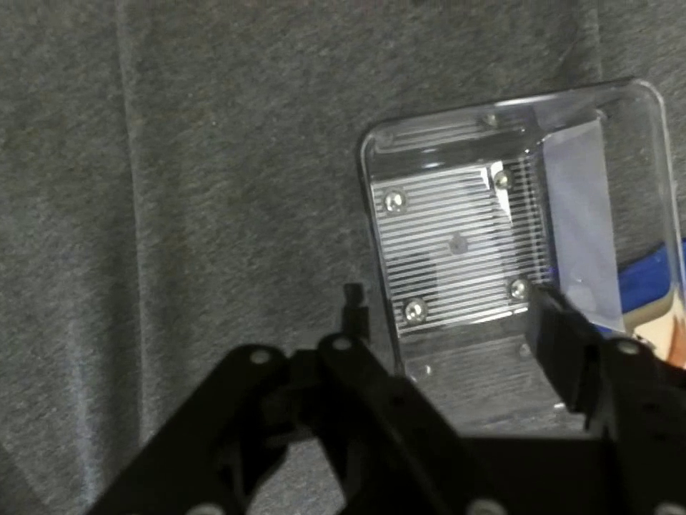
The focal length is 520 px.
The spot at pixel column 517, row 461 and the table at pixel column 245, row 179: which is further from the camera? The table at pixel column 245, row 179.
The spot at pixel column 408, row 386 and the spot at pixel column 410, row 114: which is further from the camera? The spot at pixel column 410, row 114.
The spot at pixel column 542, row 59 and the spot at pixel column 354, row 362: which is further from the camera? The spot at pixel column 542, row 59.
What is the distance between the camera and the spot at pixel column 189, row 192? Approx. 0.233 meters.
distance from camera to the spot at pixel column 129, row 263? Approx. 0.232 meters.
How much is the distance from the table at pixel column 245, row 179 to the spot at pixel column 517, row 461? Approx. 0.179 meters.
